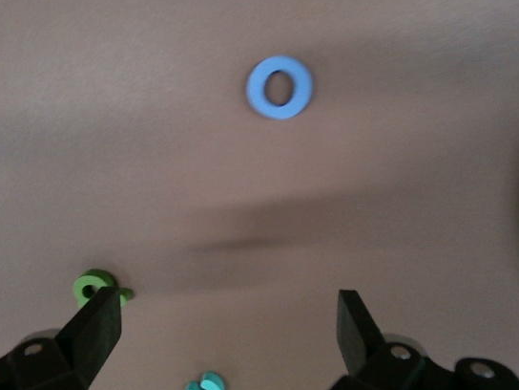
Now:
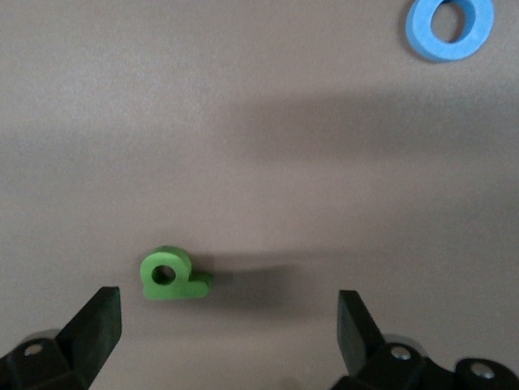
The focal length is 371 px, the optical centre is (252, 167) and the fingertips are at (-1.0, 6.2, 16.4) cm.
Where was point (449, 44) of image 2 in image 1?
[278, 107]
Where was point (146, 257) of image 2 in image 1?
[77, 279]
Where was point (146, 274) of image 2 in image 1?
[78, 290]
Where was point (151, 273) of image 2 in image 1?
[81, 290]
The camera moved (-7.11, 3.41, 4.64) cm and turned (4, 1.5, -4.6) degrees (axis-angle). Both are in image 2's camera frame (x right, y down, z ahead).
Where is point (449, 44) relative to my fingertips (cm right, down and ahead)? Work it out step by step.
Same point in image 1: (278, 107)
Lens distortion: small
With the camera's turn undone = (278, 107) rotated by (-4, -1.5, 4.6) degrees = (272, 135)
Parallax in x = 272 - 449 = -177 px
Pixels from centre = 272 - 252 = 20 px
Depth = (focal length * move right - pixels from centre * move ahead) / parallax = (371 * (-7.11) - 20 * 4.64) / (-177) = (-2637.81 - 92.8) / (-177) = -2730.61 / (-177) = 15.4 cm
Right of the camera ~ 8.3 cm
Down from the camera ~ -5.2 cm
From the fingertips = (right, down, depth) - fingertips = (8.3, -5.2, 15.4) - (-1.0, 6.2, 16.4) = (9.3, -11.4, -1.0) cm
Would closing now pinch that exact spot? no
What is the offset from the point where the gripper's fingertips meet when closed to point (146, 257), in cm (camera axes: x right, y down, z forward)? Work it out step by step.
Same point in image 1: (77, 279)
Lens distortion: small
With the camera's turn undone = (77, 279) rotated by (-4, -1.5, 4.6) degrees = (51, 294)
Parallax in x = 51 - 146 = -95 px
Pixels from centre = 51 - 252 = -201 px
Depth = (focal length * move right - pixels from centre * move ahead) / parallax = (371 * (-7.11) - (-201) * 4.64) / (-95) = (-2637.81 - (-932.64)) / (-95) = -1705.17 / (-95) = 17.9 cm
Right of the camera = (x - centre x) * depth / focal length = (146 - 252) * 17.9 / 371 = -5.1 cm
Down from the camera = (y - centre y) * depth / focal length = (257 - 167) * 17.9 / 371 = 4.3 cm
From the fingertips = (right, down, depth) - fingertips = (-5.1, 4.3, 17.9) - (-1.0, 6.2, 16.4) = (-4.1, -1.9, 1.5) cm
Would closing now pinch that exact spot? no
